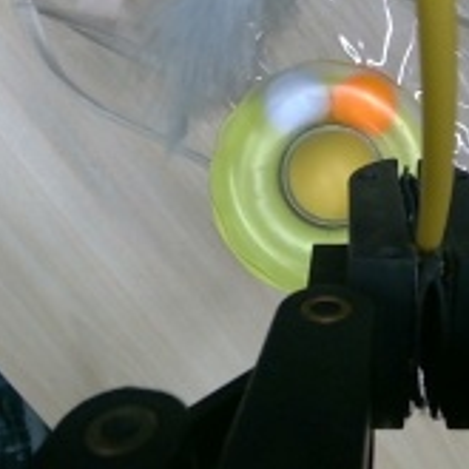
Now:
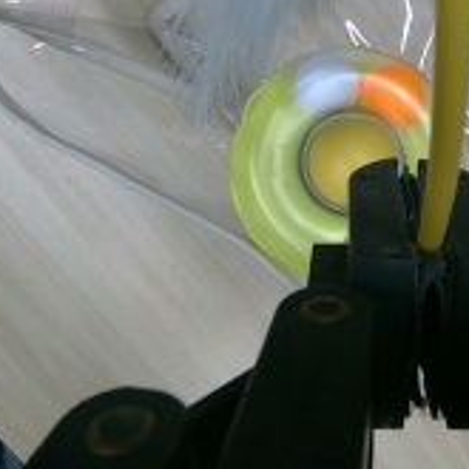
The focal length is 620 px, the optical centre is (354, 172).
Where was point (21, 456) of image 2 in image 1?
[44, 418]
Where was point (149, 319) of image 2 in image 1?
[161, 289]
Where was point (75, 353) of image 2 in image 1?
[94, 319]
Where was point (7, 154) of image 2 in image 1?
[42, 140]
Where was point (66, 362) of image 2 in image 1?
[86, 327]
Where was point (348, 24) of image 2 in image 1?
[339, 34]
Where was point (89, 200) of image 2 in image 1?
[112, 181]
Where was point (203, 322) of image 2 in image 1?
[208, 292]
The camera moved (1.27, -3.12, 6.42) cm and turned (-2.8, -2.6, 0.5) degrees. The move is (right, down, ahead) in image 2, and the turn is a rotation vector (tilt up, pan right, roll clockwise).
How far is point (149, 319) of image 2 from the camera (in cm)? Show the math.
In image 1: (161, 289)
Lens distortion: small
Corrected for the turn = (161, 289) rotated by (2.8, 2.6, -0.5) degrees = (194, 258)
Shift in y = 258 - 319 = -61 px
Pixels from centre = 258 - 172 = 86 px
Depth = (focal length * move down - pixels from centre * move ahead) / shift = (620 * (-3.12) - 86 * 6.42) / (-61) = (-1934.4 - 552.12) / (-61) = -2486.52 / (-61) = 40.8 cm
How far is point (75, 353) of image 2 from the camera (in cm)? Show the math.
In image 1: (94, 319)
Lens distortion: small
Corrected for the turn = (94, 319) rotated by (2.8, 2.6, -0.5) degrees = (130, 287)
Shift in y = 287 - 353 = -66 px
Pixels from centre = 287 - 172 = 115 px
Depth = (focal length * move down - pixels from centre * move ahead) / shift = (620 * (-3.12) - 115 * 6.42) / (-66) = (-1934.4 - 738.3) / (-66) = -2672.7 / (-66) = 40.5 cm
